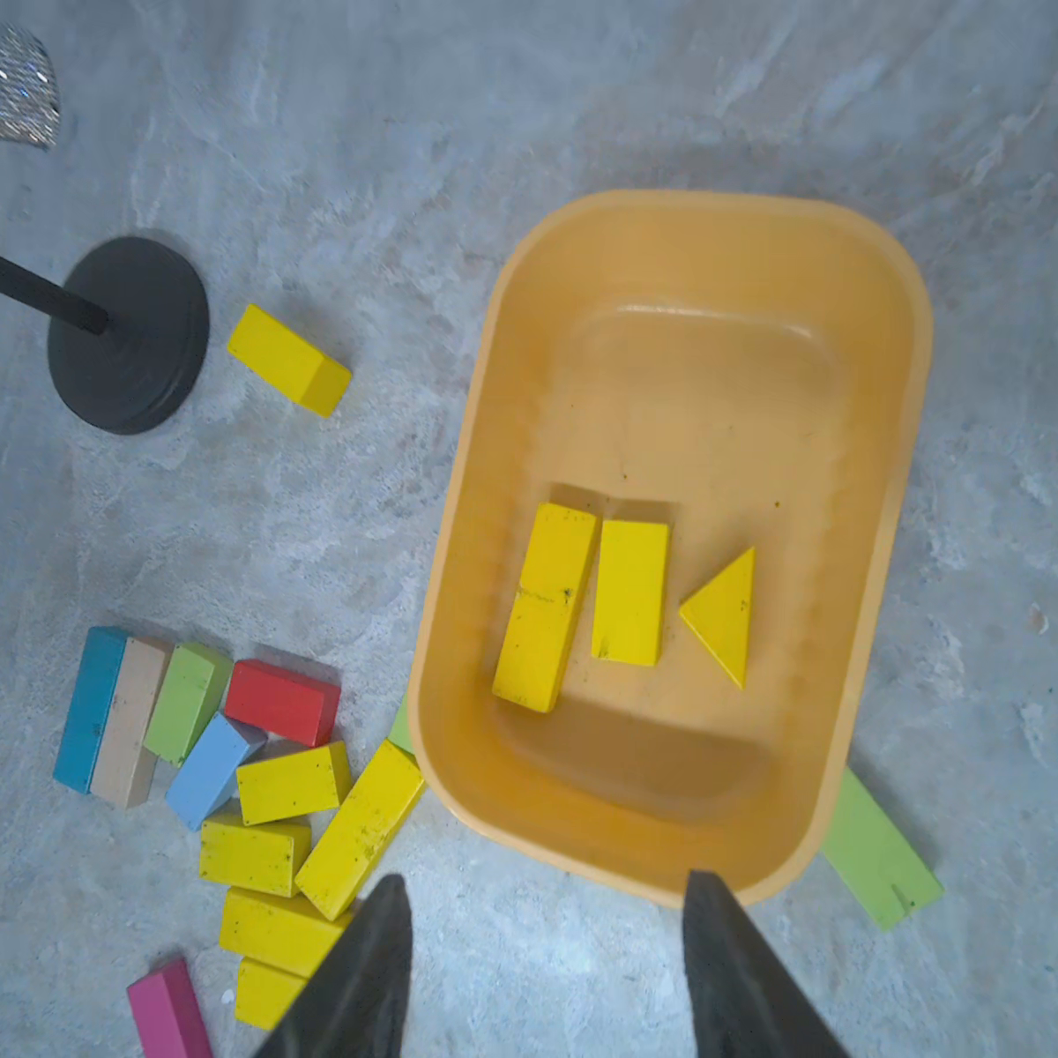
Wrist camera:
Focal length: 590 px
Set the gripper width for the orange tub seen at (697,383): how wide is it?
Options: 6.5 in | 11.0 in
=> 6.5 in
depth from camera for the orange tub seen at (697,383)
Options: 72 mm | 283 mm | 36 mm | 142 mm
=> 283 mm
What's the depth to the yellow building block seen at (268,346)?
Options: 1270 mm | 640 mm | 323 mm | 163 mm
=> 323 mm
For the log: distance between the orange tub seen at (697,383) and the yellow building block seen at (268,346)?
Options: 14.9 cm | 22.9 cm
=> 22.9 cm
